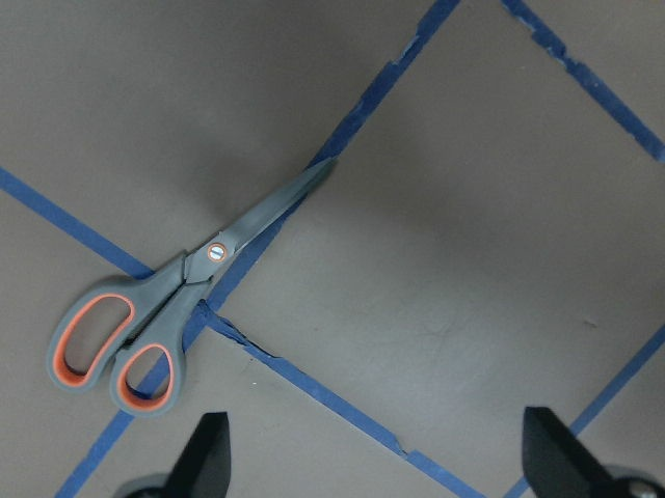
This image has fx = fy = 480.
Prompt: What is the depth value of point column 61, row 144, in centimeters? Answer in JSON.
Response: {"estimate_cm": 25.2}

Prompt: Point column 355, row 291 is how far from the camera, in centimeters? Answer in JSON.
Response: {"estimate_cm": 28.3}

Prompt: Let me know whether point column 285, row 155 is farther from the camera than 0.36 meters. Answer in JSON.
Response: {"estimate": false}

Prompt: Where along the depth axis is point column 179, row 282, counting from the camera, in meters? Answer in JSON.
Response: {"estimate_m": 0.267}

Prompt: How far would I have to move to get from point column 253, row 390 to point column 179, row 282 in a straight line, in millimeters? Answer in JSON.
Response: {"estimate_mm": 80}

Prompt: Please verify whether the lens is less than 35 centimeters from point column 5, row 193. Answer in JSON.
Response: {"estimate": true}

